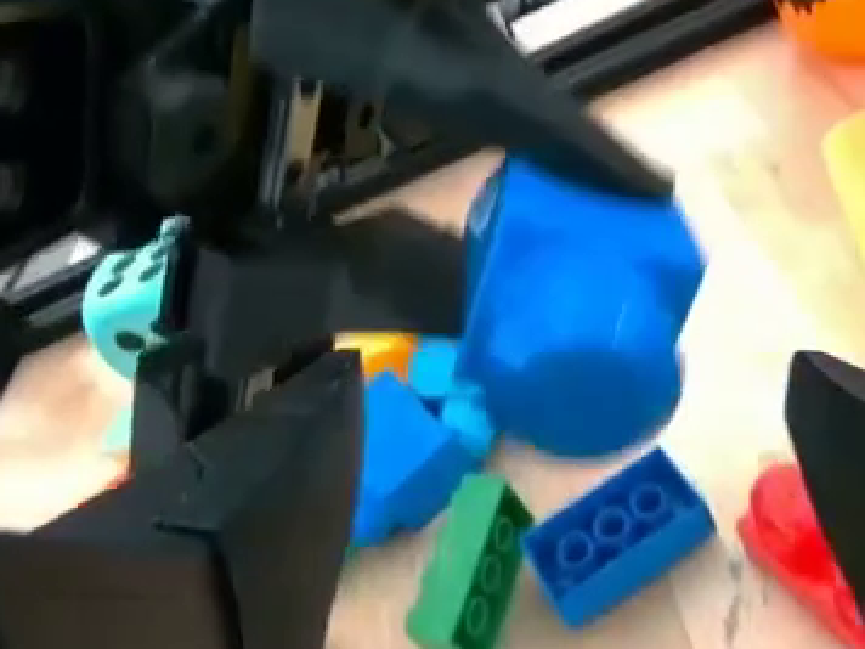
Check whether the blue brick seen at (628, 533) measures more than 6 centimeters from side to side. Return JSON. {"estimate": false}
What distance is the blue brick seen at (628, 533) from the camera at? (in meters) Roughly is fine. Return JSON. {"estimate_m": 0.27}
